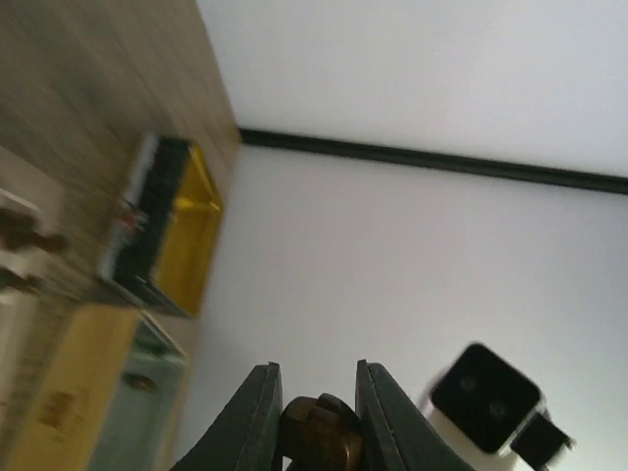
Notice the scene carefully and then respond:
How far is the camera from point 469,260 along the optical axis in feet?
2.782

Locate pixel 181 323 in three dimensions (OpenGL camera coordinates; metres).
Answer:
(-0.205, -0.137, -0.649)

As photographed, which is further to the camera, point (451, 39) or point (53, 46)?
point (451, 39)

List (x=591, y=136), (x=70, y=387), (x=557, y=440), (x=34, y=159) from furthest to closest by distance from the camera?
(x=591, y=136) → (x=70, y=387) → (x=34, y=159) → (x=557, y=440)

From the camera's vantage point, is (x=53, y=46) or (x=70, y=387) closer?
(x=53, y=46)

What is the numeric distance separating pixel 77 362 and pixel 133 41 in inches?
11.79

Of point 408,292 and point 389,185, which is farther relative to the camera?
point 389,185

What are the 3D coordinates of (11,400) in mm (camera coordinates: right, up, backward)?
(-219, -119, -300)

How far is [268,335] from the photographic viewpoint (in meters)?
0.806

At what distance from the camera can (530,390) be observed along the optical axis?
0.196m

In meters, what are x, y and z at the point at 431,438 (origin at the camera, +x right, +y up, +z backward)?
(0.017, -0.030, -0.061)

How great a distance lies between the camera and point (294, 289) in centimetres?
83.4

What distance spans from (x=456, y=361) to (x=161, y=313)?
1.309 feet

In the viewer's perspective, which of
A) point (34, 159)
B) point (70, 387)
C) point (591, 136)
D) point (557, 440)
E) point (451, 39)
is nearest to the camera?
point (557, 440)

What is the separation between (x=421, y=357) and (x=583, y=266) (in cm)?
38.3

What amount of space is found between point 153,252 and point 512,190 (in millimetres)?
768

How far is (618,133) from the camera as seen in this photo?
74.5 cm

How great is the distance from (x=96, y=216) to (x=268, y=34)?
0.406 meters

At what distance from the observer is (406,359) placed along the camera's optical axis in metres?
0.791

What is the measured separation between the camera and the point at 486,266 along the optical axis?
843 mm

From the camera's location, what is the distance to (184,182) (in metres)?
0.545

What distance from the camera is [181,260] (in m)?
0.572

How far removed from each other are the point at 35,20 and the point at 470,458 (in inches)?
14.65
